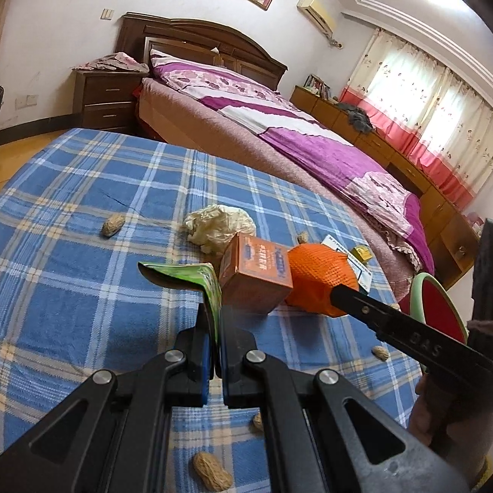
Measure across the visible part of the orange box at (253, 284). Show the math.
Physical size ≈ 6.0 cm
Endpoints: (246, 310), (266, 240)
Size in the image = √((266 - 246)² + (310 - 240)²) = 73 px
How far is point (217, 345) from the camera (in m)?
0.09
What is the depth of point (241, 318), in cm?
18.8
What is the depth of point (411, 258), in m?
0.58
